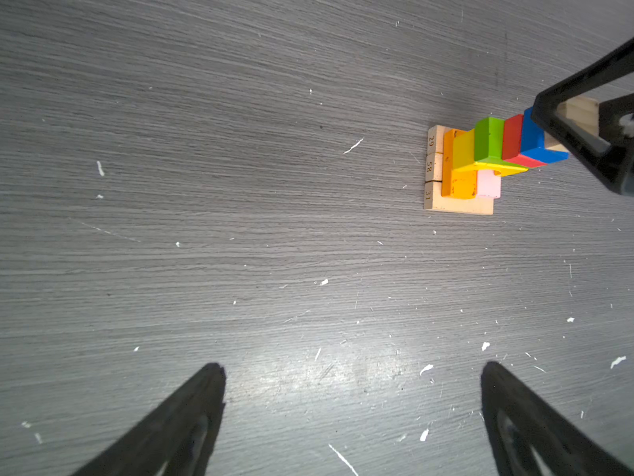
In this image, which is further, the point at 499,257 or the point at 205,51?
the point at 499,257

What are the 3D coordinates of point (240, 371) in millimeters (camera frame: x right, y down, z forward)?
(-58, 98, 223)

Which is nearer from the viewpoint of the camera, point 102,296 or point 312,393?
point 102,296

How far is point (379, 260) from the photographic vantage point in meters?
0.245

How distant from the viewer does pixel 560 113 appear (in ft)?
0.464

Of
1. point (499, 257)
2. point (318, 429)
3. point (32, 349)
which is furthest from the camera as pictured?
point (499, 257)

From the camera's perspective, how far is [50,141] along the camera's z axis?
0.642 ft

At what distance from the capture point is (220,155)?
0.216m

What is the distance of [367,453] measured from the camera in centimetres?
24.6

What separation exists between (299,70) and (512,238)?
277 millimetres

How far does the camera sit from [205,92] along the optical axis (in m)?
0.212

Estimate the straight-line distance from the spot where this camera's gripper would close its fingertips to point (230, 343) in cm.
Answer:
15.0

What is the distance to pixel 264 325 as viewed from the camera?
22.6 cm

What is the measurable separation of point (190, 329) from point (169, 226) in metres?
0.073

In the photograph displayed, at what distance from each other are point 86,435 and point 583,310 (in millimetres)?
502

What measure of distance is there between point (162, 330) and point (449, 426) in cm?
27.9

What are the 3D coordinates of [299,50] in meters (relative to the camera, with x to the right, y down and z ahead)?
(-0.014, -0.150, 0.225)

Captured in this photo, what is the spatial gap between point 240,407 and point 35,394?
0.413ft

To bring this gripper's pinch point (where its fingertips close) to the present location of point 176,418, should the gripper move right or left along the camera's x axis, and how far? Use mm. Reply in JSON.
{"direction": "left", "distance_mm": 49}

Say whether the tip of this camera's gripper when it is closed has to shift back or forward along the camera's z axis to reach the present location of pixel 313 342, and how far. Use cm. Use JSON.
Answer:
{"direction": "forward", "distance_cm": 13.9}

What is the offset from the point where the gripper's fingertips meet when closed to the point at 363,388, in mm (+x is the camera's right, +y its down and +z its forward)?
(33, 80, 149)

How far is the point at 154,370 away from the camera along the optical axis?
0.211m

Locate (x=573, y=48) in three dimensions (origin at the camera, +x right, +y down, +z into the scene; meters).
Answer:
(0.331, -0.228, 0.295)

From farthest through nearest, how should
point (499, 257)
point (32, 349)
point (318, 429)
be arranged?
point (499, 257) → point (318, 429) → point (32, 349)

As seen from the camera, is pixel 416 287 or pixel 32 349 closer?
pixel 32 349

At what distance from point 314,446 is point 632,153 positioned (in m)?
0.279

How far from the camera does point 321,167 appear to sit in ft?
0.761
